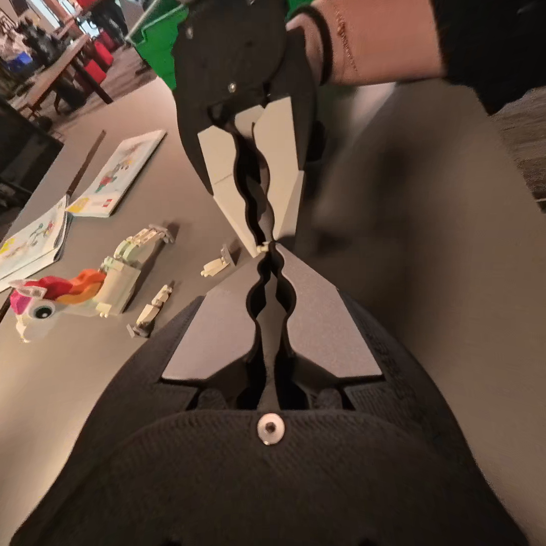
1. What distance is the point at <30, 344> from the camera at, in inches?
10.7
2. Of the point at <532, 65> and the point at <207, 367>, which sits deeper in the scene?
point at <532, 65>
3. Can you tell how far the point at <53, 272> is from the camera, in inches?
12.8
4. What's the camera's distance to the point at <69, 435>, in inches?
7.7
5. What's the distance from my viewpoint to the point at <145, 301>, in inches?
9.2
